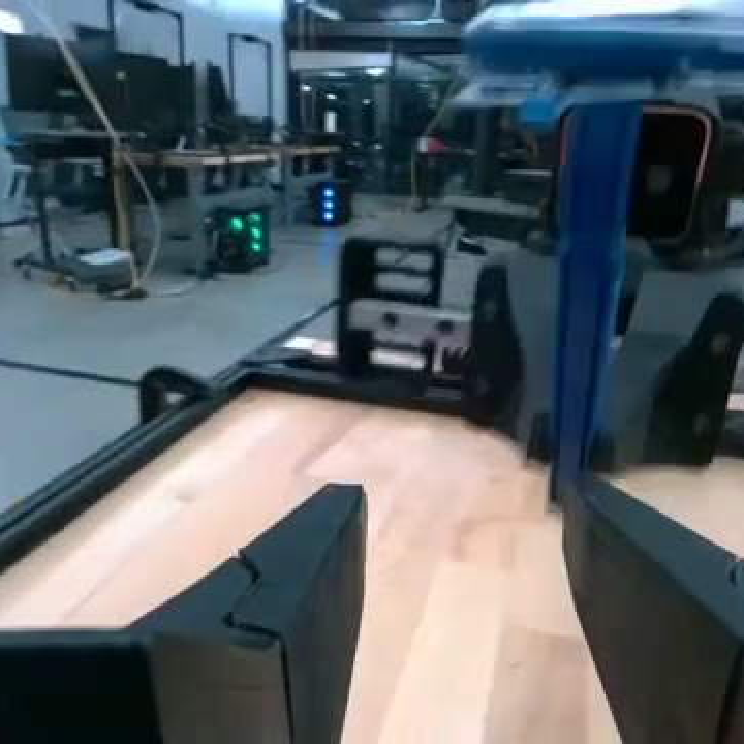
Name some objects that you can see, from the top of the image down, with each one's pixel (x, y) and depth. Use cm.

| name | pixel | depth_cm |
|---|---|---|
| black monitor | [36, 69] | 394.0 |
| black monitor | [160, 98] | 445.5 |
| black monitor | [220, 102] | 524.3 |
| desk | [40, 147] | 403.4 |
| desk | [304, 168] | 595.5 |
| desk | [238, 180] | 519.5 |

